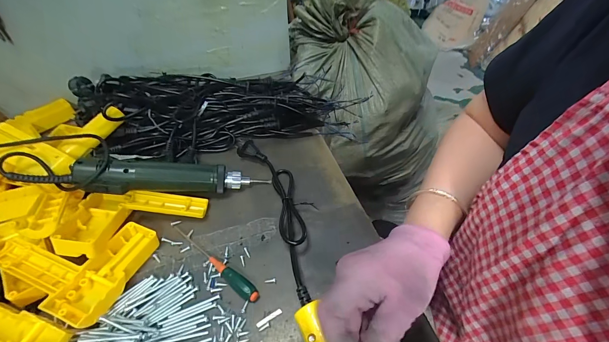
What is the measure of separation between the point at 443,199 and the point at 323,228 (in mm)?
156

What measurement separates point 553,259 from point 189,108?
52.0 cm

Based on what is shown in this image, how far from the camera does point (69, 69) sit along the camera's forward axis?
1.693ft

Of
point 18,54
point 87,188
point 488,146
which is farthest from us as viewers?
point 18,54

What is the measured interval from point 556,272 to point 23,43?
760 millimetres

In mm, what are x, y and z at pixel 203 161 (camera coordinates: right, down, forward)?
(-174, -16, 474)

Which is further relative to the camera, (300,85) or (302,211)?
(300,85)

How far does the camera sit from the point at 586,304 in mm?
161

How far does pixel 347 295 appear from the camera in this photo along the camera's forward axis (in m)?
0.218

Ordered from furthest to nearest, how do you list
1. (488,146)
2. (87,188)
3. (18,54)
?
1. (18,54)
2. (87,188)
3. (488,146)

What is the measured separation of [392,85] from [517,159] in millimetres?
439

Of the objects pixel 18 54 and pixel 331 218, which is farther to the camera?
pixel 18 54

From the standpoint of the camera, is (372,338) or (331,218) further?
(331,218)

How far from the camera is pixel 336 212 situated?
39.4 centimetres

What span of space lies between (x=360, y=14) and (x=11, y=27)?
65.9 cm

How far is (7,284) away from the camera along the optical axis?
0.978ft

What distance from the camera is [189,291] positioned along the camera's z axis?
31.5 cm

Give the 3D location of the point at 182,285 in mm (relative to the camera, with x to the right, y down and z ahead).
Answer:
(-143, 133, 319)

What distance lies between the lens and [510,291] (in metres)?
0.202

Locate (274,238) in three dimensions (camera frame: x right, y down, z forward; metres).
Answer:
(-0.040, 0.089, 0.364)

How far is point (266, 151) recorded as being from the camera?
0.476 meters

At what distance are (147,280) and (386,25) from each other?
0.654 m

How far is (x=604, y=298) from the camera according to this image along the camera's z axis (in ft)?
0.509
